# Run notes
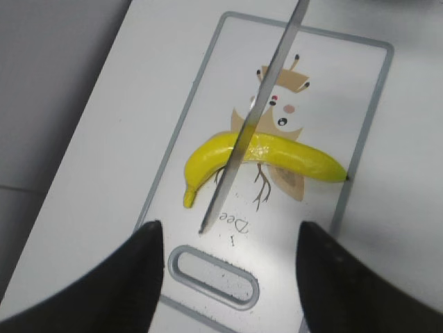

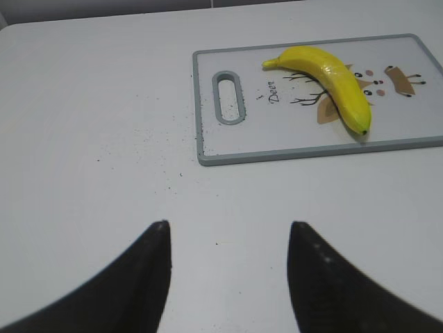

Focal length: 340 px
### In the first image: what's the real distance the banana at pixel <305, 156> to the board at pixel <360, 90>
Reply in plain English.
About 10.4 cm, straight-line.

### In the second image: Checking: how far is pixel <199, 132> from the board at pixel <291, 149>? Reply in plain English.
Estimated: 12.0 cm.

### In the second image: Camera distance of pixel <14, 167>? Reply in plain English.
43.6 cm, roughly.

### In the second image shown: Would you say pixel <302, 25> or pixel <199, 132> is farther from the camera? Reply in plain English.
Probably pixel <302, 25>.

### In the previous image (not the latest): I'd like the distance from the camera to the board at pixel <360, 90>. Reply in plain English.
Approximately 37.9 cm.

